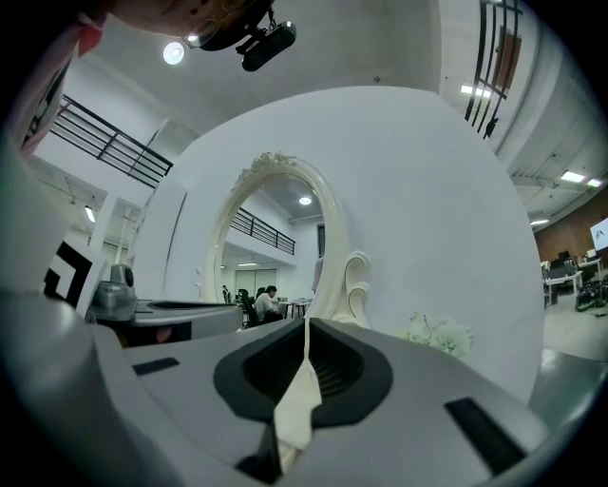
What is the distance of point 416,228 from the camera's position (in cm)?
28.5

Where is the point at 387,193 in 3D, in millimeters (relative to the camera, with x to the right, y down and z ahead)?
(209, -136, 335)

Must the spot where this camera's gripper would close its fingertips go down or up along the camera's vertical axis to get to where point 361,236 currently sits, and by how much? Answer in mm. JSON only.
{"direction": "up", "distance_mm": 75}

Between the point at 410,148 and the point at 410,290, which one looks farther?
the point at 410,148

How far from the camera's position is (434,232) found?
26.7 centimetres

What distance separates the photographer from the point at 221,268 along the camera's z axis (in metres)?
0.510

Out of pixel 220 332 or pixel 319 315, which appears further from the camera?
pixel 319 315

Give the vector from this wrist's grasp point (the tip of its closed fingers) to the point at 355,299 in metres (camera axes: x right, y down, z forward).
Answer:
(0.102, 0.053, 0.158)

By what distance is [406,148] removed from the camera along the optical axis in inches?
13.82

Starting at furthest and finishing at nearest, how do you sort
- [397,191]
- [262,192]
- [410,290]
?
1. [262,192]
2. [397,191]
3. [410,290]

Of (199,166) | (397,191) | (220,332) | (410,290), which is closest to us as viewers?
(220,332)

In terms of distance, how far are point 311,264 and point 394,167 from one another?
0.366 m

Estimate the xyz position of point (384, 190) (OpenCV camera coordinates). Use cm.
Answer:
(20.4, -14.5, 33.9)

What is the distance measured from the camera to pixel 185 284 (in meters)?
0.610

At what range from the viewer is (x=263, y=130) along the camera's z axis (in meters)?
0.714

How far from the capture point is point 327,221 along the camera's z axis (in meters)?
0.335

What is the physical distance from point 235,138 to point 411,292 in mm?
1348

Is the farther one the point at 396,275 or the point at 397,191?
the point at 397,191

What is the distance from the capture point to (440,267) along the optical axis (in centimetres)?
24.3

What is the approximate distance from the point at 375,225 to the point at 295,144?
48.6 centimetres

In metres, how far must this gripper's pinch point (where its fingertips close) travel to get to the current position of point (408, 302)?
0.268

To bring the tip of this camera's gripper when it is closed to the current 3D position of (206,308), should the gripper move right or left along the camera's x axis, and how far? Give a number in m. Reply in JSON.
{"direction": "left", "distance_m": 0.086}

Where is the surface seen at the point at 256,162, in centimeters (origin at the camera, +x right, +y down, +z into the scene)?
(-19.4, -32.1, 49.0)

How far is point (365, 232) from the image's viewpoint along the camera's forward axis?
0.327 meters

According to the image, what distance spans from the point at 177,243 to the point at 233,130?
1.041m

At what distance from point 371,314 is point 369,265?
0.102m

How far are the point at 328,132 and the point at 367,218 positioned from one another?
419 mm
